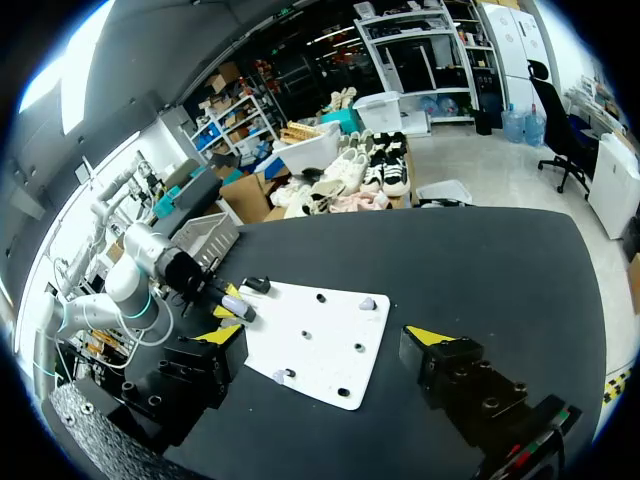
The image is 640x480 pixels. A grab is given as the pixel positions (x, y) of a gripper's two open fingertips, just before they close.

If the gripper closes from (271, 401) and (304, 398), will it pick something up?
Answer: No

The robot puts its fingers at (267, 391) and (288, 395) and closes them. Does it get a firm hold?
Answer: No

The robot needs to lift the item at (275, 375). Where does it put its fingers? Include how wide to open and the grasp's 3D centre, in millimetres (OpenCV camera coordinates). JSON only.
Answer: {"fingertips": [[272, 380], [303, 377]], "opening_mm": 48, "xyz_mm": [-49, 170, 239]}

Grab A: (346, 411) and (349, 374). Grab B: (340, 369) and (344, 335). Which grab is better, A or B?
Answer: A

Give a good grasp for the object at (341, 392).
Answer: [[343, 405], [346, 380]]

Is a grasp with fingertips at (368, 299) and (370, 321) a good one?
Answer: Yes

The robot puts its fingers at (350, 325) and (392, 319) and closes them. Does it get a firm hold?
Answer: No

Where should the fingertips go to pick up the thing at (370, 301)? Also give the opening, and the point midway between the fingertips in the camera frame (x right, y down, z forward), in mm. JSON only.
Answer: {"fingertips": [[347, 315], [392, 304]], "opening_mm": 60, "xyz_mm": [59, 77, 264]}

